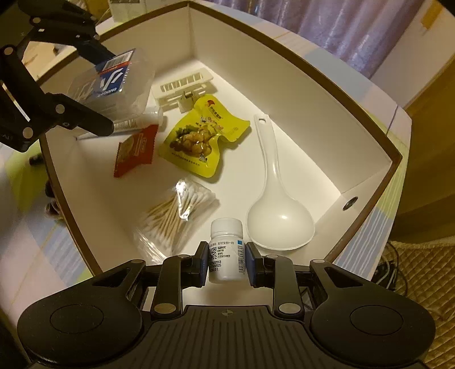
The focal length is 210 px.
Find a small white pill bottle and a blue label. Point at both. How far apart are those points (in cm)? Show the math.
Small white pill bottle: pixel (226, 250), depth ≈ 12.9 cm
Blue label: pixel (111, 82), depth ≈ 11.4 cm
Offset in the image plane ≈ 13.6 cm
Depth offset = 12.9 − 11.4 = 1.5 cm
Total distance = √(offset in the image plane² + depth offset²) = √(13.6² + 1.5²) = 13.7 cm
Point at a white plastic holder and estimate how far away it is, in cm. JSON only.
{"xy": [182, 88], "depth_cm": 25.4}
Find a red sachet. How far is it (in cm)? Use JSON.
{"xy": [135, 150], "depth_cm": 22.2}
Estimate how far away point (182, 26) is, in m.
0.25
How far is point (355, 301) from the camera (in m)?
0.05
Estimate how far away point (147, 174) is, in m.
0.25
